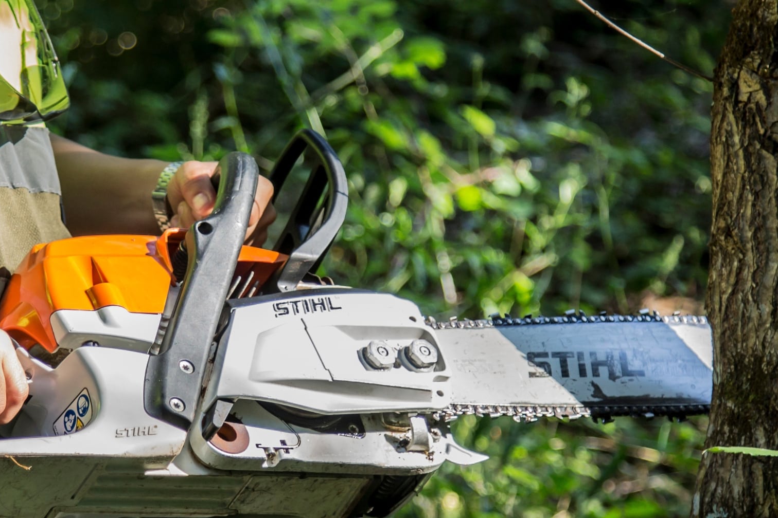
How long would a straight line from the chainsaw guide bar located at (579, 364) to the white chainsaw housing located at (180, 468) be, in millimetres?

361 mm or so.

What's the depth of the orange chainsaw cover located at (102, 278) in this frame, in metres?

Close to 1.012 m.

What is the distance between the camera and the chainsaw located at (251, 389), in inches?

Roughly 38.2 in from the viewpoint.

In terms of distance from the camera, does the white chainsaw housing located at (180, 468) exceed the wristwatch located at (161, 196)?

No.

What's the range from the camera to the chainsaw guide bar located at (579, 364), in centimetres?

Looks like 113.8 cm.

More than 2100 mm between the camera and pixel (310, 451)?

No.

